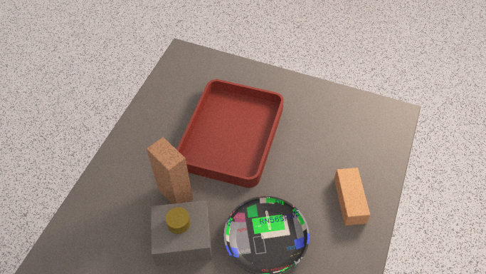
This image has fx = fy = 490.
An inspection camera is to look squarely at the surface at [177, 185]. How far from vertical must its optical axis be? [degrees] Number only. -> 90
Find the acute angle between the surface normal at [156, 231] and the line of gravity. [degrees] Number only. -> 0
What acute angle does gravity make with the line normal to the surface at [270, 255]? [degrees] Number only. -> 0
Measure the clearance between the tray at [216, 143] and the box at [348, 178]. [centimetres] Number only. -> 12.4
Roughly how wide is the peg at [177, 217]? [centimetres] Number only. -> 3.5
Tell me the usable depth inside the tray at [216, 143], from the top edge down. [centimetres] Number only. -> 2.3
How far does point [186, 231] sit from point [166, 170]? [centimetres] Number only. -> 10.1
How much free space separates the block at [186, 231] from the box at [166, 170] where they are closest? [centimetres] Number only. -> 1.1
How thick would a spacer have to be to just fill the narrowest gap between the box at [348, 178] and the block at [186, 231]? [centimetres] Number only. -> 22.1
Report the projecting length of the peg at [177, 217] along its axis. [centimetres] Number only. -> 2.0
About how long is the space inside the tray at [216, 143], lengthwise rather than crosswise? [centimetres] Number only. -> 19.1
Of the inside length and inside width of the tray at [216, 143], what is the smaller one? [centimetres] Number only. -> 14.3
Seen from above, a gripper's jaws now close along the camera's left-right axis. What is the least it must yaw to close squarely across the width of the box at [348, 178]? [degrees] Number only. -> 4
